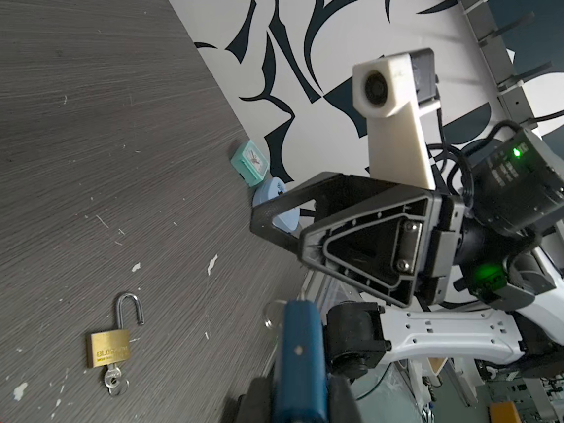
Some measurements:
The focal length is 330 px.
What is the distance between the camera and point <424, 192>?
0.185m or so.
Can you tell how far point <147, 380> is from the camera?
The camera is 0.330m from point <147, 380>.
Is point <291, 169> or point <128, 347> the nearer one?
Point <128, 347>.
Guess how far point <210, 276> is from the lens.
Around 0.451m.
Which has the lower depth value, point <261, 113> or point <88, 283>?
Point <88, 283>, by the look of it.
